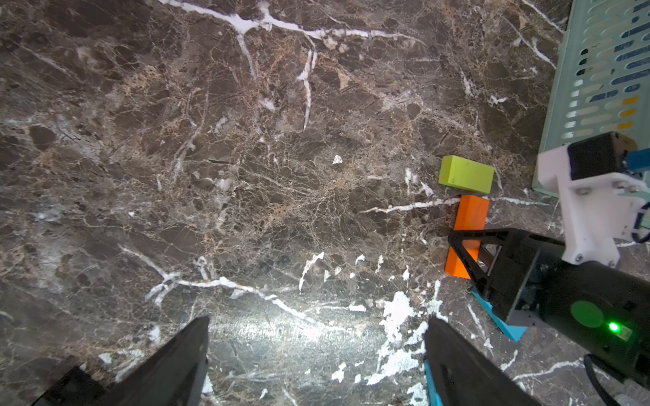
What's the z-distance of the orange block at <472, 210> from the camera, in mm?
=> 259
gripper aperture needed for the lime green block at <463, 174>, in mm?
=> 31
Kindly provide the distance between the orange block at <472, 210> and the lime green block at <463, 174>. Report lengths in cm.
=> 4.1
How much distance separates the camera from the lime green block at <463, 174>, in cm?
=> 25.5
